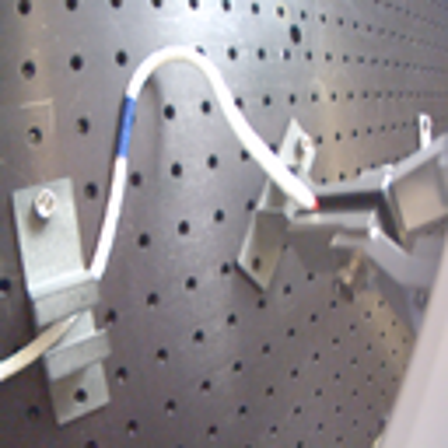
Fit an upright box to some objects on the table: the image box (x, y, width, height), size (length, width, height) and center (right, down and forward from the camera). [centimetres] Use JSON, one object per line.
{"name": "gray metal bracket", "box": [14, 178, 94, 246], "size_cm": [9.0, 3.1, 3.0], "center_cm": [-7.4, 3.0, 15.7]}

